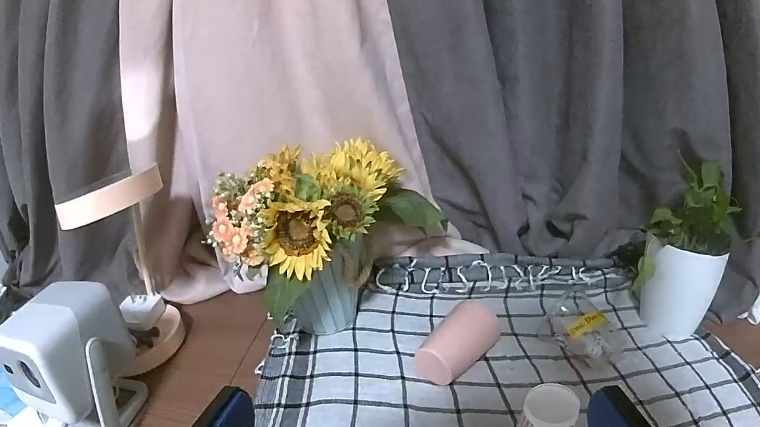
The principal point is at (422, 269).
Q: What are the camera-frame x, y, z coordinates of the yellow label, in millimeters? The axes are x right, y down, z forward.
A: (226, 60, 502)
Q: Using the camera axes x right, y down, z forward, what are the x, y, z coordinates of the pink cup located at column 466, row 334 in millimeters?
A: (59, 76, 510)
